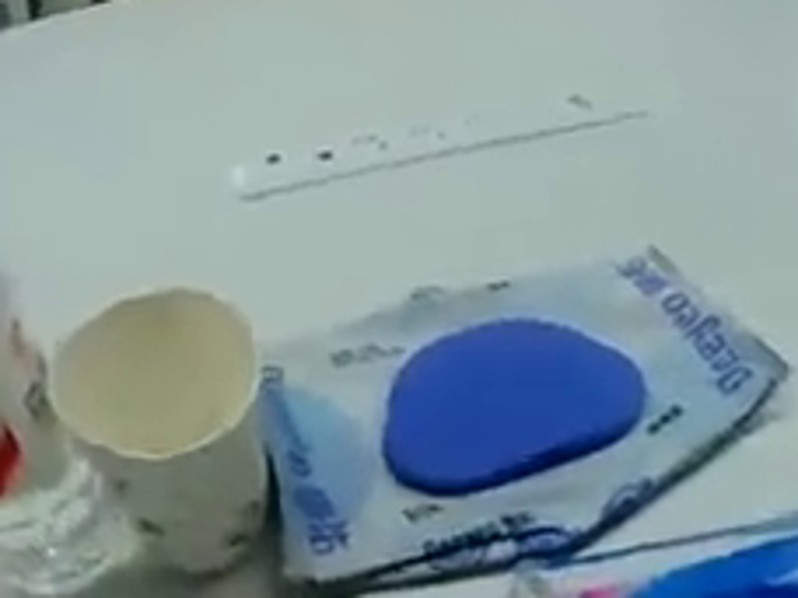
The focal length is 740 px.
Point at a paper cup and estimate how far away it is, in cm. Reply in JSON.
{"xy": [155, 379], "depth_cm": 24.7}
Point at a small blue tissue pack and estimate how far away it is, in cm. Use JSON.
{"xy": [537, 407], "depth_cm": 28.6}
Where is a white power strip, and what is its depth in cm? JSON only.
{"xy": [281, 169], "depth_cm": 46.7}
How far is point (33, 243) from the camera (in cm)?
43.3
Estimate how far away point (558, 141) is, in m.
0.471
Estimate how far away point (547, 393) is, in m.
0.290
